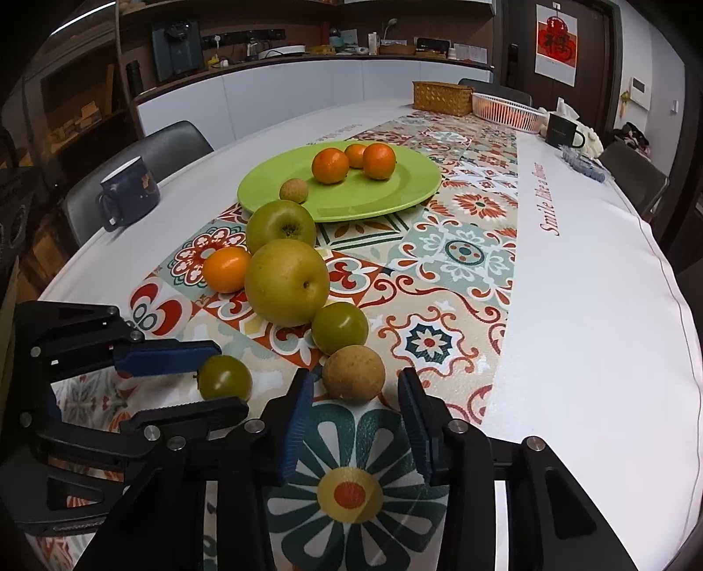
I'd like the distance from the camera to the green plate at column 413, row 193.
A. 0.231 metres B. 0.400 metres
A. 0.231 metres
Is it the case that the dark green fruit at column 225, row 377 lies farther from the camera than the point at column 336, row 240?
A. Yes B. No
B. No
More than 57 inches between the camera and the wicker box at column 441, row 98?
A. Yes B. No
B. No
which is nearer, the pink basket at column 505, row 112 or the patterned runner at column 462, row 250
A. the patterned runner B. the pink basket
A. the patterned runner
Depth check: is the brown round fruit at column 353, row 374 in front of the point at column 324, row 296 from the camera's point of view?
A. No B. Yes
B. Yes
